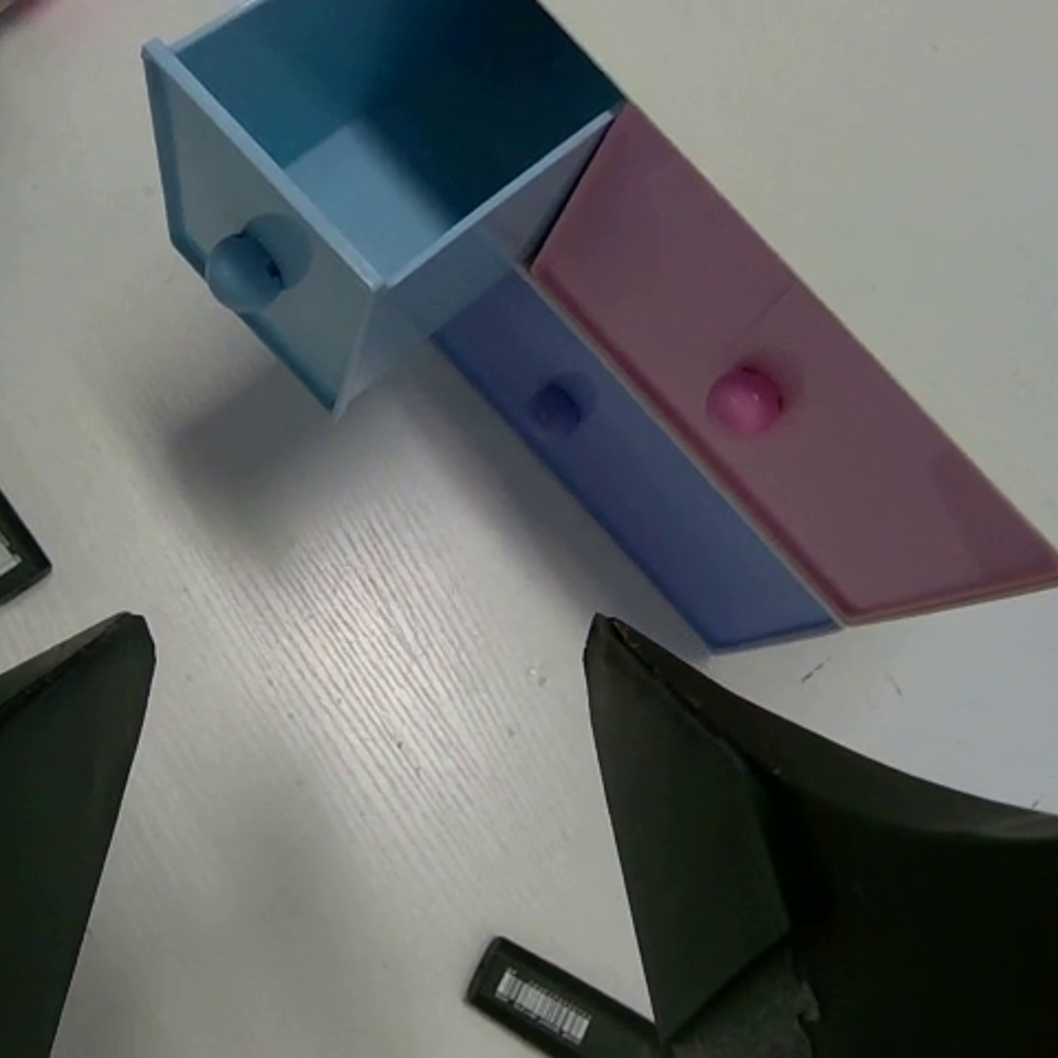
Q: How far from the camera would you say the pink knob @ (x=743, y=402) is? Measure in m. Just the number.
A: 0.226
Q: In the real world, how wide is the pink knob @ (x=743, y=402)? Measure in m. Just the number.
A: 0.018
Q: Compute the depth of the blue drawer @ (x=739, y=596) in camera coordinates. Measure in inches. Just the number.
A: 11.9
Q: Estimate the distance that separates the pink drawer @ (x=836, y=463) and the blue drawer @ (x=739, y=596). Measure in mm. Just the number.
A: 86
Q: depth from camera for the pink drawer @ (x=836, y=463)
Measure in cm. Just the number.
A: 22.5
